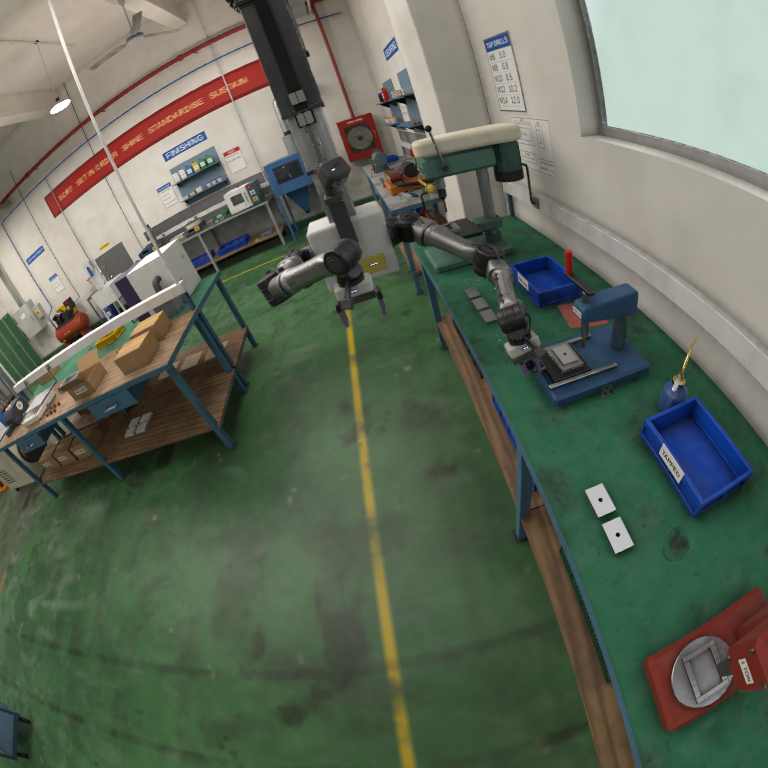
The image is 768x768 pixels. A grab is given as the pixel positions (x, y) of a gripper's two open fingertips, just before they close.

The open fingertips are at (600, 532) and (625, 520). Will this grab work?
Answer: Yes

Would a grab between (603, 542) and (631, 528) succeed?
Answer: Yes

